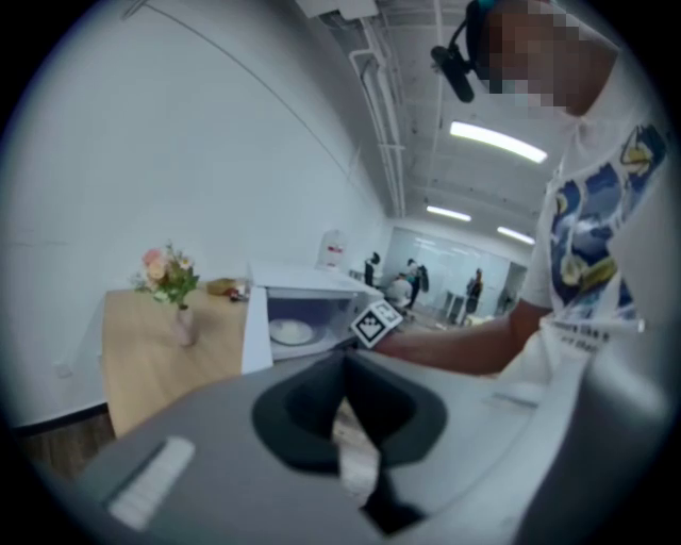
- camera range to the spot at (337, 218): 2.16m
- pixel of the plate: (289, 333)
